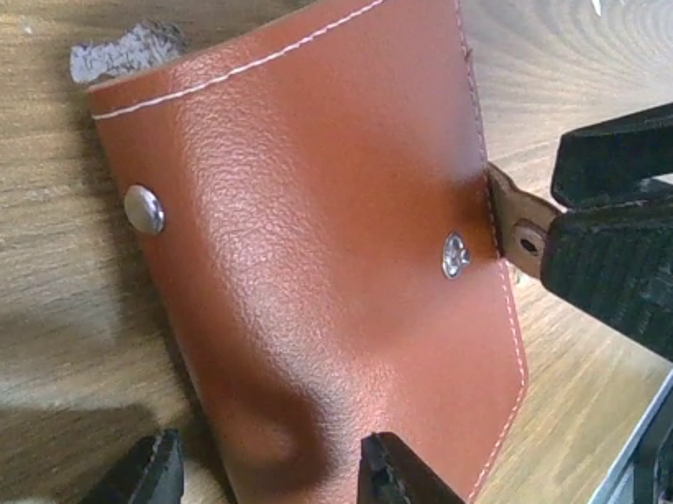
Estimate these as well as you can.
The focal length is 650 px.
Q1. Can you tell how far the card holder at pixel <315, 238> is from the camera? In metres, please.
A1. Roughly 0.094 meters.

Q2. I need the actual distance from the point at <496, 210> to the card holder at pixel <315, 238>, not the on-screen one. In metres, please.
A2. I'd say 0.054 meters.

Q3. Figure out whether the snap strap at pixel <516, 219> or the point at <526, 171> is nearer the camera.
A3. Going with the snap strap at pixel <516, 219>.

Q4. What's the distance to the point at <186, 288> from the camera position? In metres, please.
A4. 0.084 meters, roughly.

Q5. I'd like to know the distance between the point at <622, 164> and the snap strap at pixel <516, 219>. In metres, please.
A5. ~0.021 meters

Q6. Please tell me the depth of the point at <76, 87> as seen from the camera. In metres, please.
A6. About 0.080 meters.

Q7. Find the depth of the point at <622, 164>. In metres, please.
A7. 0.122 meters or so.

